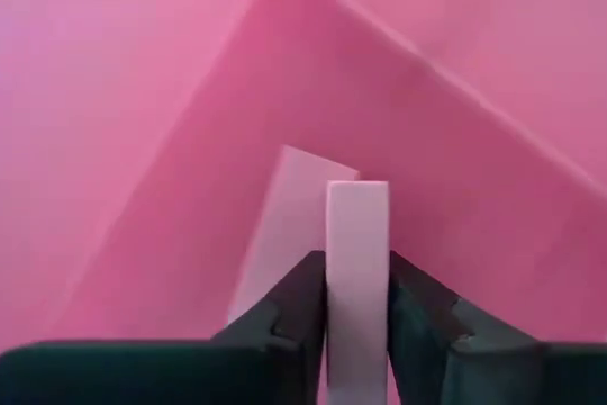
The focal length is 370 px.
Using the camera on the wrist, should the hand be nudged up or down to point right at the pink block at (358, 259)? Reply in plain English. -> In the camera picture, the vertical way to aim at the pink block at (358, 259) is up.
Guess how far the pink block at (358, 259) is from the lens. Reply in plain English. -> The pink block at (358, 259) has a depth from the camera of 8.3 centimetres.
